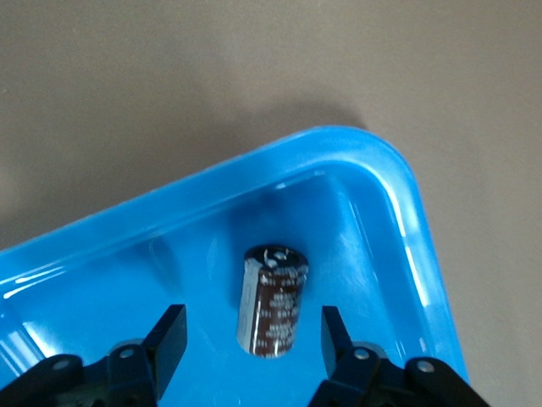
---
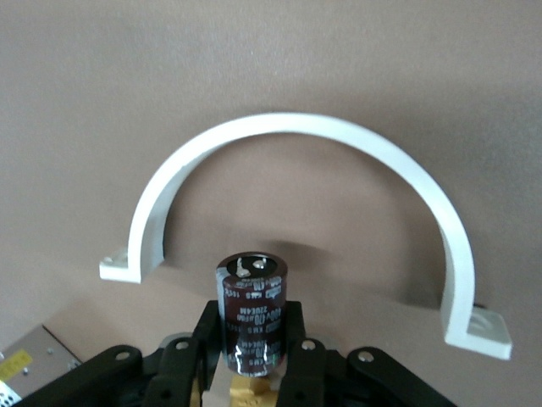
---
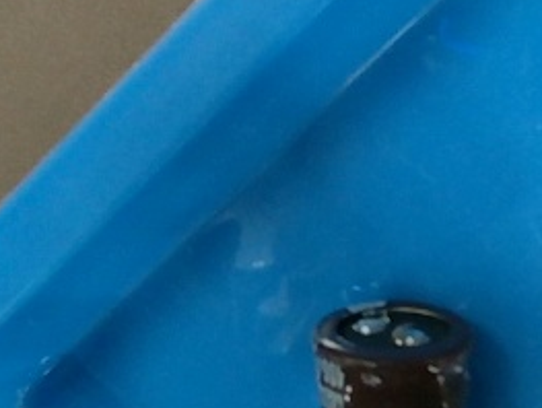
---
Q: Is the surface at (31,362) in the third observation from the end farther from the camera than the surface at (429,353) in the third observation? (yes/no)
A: yes
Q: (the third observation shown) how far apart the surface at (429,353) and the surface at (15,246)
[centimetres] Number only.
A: 7.2
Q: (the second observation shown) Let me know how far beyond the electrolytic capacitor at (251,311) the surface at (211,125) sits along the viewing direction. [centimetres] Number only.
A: 3.1
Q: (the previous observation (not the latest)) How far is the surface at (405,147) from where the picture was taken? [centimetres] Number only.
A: 14.4
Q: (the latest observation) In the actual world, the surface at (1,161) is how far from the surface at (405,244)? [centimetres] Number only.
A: 8.6
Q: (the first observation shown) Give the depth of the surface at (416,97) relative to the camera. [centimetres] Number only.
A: 15.0
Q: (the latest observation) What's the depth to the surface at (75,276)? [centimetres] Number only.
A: 14.9
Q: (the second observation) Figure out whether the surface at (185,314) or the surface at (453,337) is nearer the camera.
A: surface at (453,337)
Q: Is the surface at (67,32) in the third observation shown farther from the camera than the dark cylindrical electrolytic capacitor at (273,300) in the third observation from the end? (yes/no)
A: yes
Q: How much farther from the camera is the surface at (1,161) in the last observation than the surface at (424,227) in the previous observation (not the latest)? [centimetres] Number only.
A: 2.7
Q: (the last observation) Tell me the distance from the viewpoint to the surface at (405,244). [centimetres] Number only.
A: 15.7
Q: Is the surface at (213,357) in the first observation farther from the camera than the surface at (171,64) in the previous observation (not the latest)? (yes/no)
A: yes
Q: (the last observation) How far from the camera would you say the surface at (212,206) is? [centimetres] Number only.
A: 16.2
